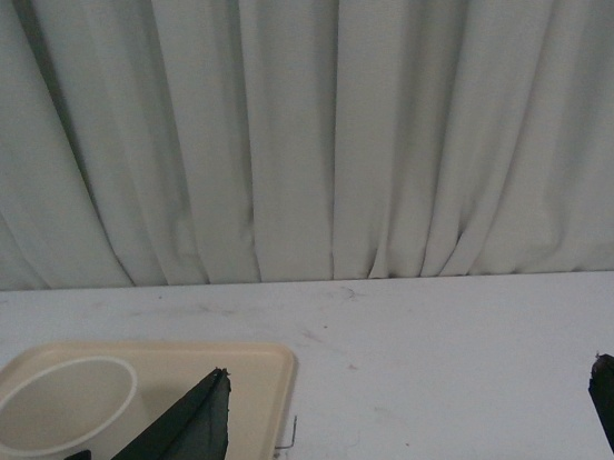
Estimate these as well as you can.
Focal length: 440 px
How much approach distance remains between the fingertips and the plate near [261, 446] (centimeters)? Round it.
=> 18 centimeters.
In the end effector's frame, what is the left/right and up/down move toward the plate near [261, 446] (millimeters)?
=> 92 millimeters left, 257 millimeters down.
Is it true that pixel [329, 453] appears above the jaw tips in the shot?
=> No.
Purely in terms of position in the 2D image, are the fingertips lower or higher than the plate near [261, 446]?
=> Higher.
